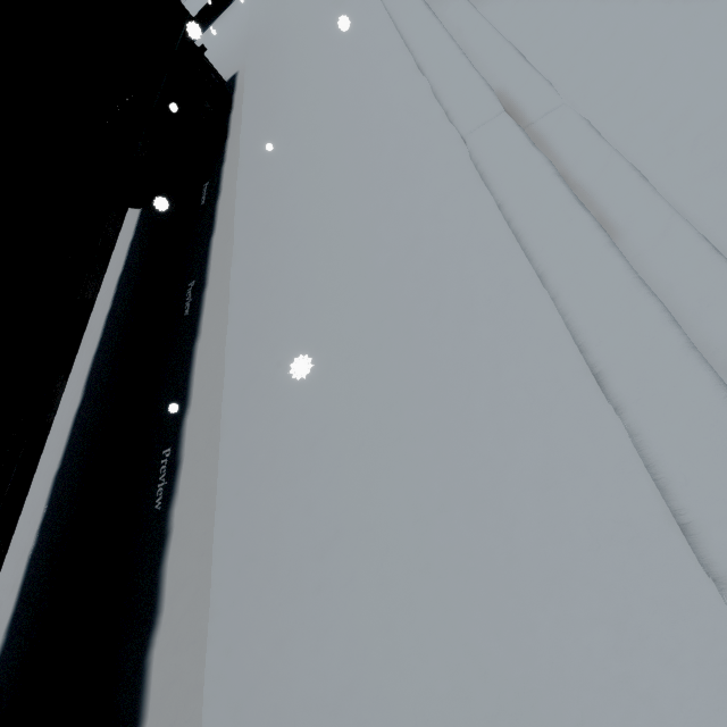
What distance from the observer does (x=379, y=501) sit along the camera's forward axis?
1.96 m

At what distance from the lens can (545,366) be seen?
1.79 meters

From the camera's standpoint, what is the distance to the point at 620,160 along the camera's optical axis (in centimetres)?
223

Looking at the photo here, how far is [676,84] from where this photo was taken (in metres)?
2.33

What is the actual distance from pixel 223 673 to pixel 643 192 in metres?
3.62

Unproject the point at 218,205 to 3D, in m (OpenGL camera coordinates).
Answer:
(-2.39, 2.61, -5.99)

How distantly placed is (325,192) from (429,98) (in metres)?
1.23

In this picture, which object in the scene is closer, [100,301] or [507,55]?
[507,55]

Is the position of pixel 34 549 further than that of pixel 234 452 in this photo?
Yes

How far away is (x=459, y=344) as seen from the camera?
6.86ft

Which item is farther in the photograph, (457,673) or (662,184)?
(662,184)

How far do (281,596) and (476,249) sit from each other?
7.74ft

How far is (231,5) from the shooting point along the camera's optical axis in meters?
12.5

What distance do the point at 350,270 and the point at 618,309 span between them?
1795mm

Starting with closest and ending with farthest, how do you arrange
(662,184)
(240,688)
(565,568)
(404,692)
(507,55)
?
(565,568) < (404,692) < (240,688) < (662,184) < (507,55)

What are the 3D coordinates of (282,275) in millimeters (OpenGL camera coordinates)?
(-741, 803, -3314)

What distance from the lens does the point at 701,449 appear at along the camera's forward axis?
1.35 meters

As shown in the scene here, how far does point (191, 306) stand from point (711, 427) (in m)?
5.32

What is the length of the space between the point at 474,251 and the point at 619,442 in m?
1.35

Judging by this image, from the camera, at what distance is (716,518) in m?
1.25

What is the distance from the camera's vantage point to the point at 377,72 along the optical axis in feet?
13.0

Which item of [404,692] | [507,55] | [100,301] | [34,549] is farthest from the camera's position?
[100,301]

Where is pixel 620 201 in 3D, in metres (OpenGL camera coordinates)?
(1.51, 0.95, -2.13)
